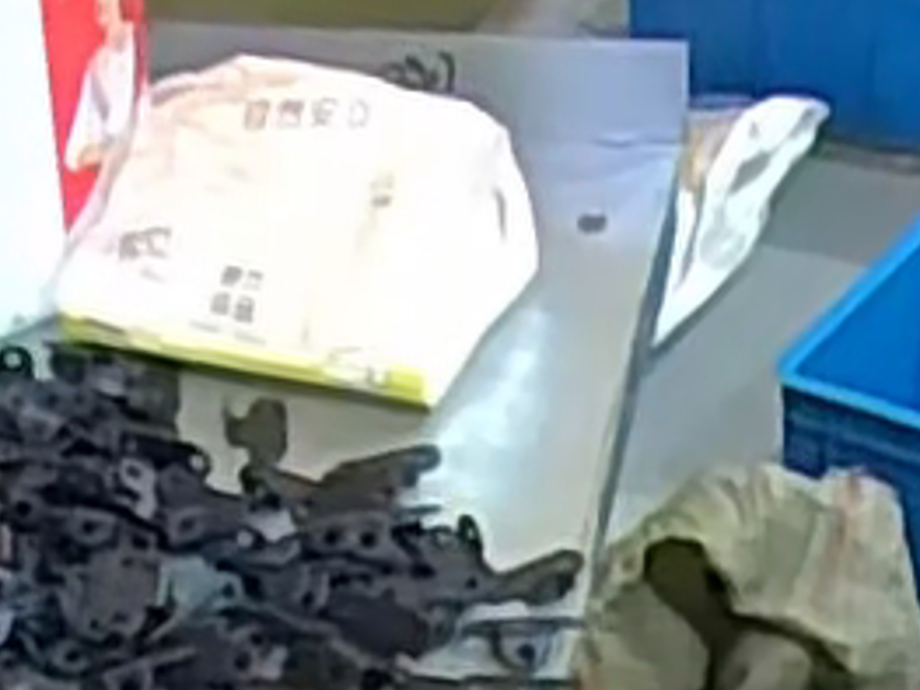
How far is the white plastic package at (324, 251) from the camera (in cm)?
65.1
